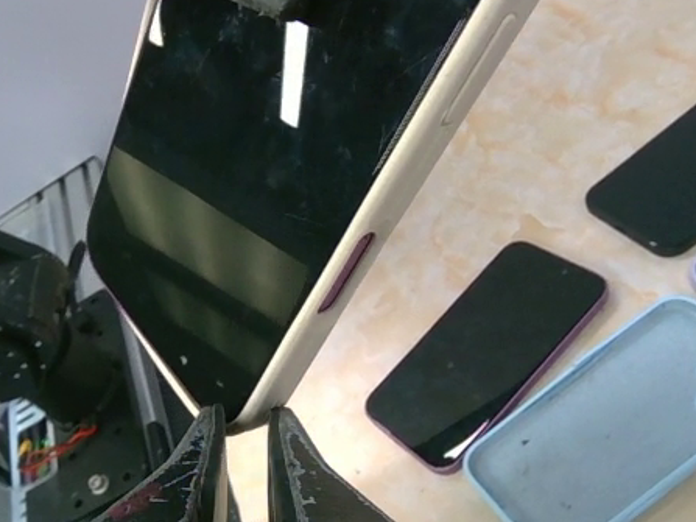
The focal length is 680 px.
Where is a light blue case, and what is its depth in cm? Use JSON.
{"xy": [601, 443], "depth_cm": 33.9}
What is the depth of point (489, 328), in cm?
39.5
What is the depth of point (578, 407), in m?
0.353
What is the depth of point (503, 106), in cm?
49.8
